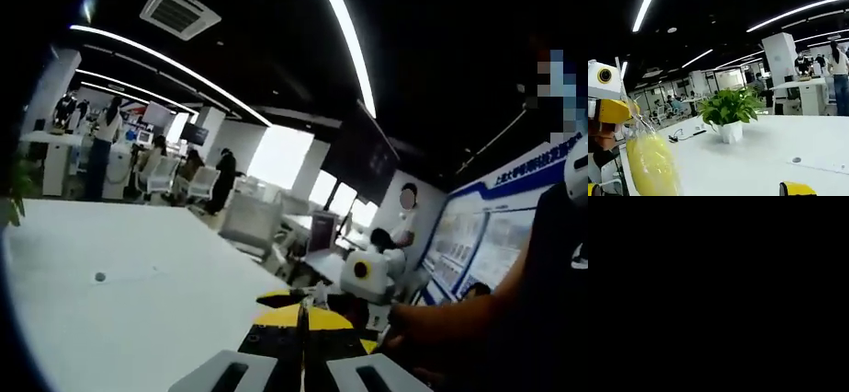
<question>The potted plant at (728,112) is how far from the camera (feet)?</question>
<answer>3 ft.</answer>
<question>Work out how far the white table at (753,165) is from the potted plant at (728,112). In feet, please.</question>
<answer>1 ft.</answer>
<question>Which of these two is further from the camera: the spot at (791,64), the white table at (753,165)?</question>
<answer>The spot at (791,64).</answer>
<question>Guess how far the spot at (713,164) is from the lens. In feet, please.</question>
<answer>2 ft.</answer>
